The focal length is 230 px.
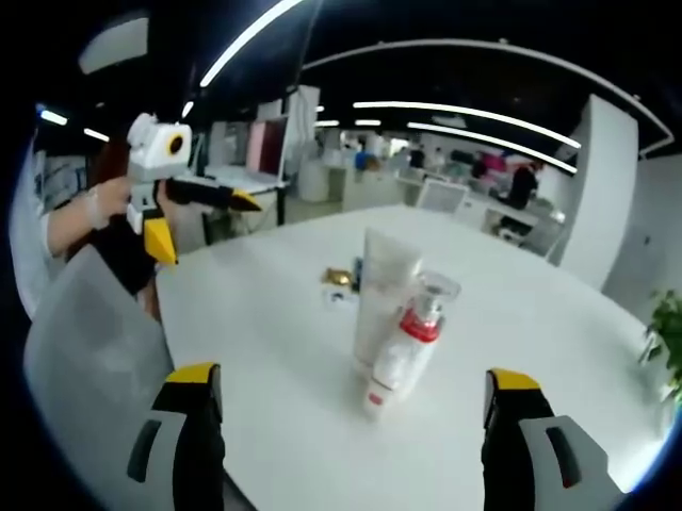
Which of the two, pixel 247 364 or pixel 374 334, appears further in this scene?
pixel 247 364

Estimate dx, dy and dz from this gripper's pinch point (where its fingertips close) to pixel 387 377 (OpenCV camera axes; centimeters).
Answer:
(1.9, 4.3, 5.5)

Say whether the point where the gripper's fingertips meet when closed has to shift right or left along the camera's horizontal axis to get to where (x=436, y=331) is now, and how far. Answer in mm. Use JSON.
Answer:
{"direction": "right", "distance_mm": 62}

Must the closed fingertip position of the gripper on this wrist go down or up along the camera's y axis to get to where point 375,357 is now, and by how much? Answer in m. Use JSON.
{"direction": "down", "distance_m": 0.050}

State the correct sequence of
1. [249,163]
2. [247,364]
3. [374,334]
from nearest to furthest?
[374,334]
[247,364]
[249,163]

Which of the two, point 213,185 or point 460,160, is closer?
point 213,185

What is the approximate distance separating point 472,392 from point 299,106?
476.7 centimetres

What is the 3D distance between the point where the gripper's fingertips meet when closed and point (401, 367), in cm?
6.7

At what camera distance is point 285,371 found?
0.268 metres

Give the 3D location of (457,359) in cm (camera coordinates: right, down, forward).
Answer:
(16.4, 14.5, 30.8)

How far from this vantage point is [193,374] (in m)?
0.075

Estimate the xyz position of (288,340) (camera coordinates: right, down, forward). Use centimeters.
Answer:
(-9.7, 10.9, 31.7)

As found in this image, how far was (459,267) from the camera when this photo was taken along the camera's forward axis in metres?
0.595

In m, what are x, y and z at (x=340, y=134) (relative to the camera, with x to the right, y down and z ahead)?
(-0.256, -2.675, 4.022)

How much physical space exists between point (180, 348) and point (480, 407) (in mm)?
442

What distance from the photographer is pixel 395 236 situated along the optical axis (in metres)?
0.742

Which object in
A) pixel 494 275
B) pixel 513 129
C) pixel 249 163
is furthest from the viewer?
pixel 513 129

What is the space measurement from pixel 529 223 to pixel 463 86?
289.4 cm

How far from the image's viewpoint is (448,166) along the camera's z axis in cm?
337.8

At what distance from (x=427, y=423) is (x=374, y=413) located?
0.070m

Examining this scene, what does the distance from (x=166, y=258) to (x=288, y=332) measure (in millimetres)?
229

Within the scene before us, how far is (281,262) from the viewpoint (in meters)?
0.518

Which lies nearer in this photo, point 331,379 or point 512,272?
point 331,379

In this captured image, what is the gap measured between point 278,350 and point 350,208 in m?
3.062

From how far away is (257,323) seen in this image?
1.108 feet

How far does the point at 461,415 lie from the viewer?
221mm

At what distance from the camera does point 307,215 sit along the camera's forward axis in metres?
3.172
